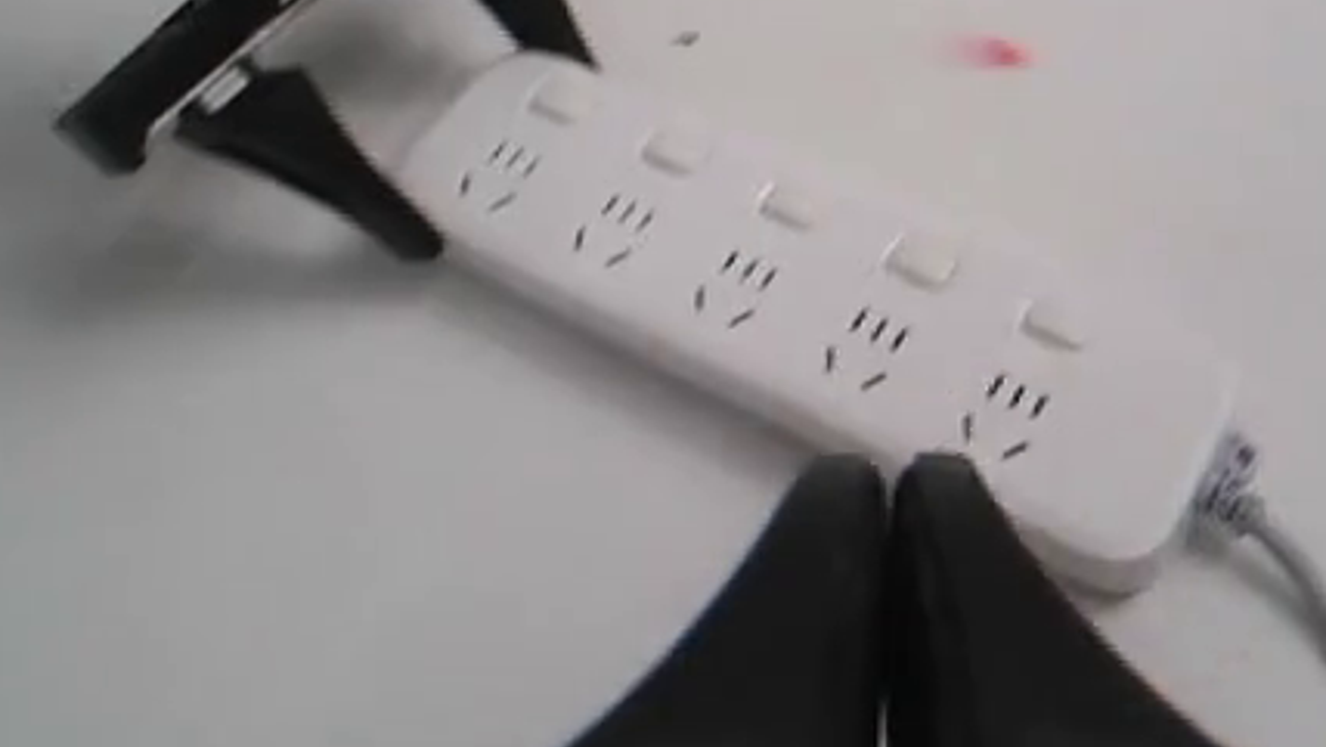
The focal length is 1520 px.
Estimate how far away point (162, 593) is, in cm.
40.8
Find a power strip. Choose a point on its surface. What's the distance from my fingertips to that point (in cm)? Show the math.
Where the fingertips would meet: at (887, 639), depth ~ 12.0 cm
Power strip: at (893, 339), depth ~ 39.8 cm
Forward = object depth - fingertip depth = 39.8 - 12.0 = 27.8 cm
Right of the fingertips ~ 0.5 cm
Down from the fingertips ~ 0.0 cm
Distance = sqrt(forward**2 + right**2 + down**2) = sqrt(27.8**2 + 0.5**2 + 0.0**2) = 27.8 cm
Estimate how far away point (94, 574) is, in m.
0.41
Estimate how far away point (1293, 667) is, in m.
0.38
